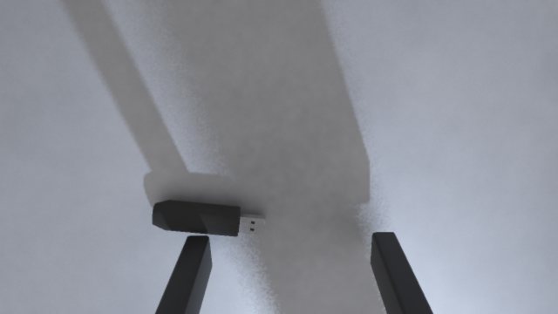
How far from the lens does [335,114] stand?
0.591 feet

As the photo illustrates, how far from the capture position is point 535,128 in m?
0.187

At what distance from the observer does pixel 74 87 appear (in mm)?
172

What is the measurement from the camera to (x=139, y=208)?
18.6 centimetres

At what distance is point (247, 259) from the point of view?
0.640 ft

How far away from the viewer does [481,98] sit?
18.2 centimetres

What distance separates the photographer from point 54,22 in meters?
0.165

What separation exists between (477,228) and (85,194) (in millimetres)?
193

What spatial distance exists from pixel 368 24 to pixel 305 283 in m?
0.129

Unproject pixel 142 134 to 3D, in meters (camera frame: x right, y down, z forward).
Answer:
(-0.062, -0.010, 0.178)

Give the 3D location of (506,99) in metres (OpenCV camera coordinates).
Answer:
(0.107, -0.027, 0.183)

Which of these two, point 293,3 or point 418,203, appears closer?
point 293,3

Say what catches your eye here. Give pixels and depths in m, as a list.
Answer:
- plug [206,218]: 0.177 m

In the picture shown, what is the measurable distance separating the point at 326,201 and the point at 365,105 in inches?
1.97

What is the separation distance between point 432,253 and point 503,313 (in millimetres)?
56

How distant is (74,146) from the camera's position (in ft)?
0.583
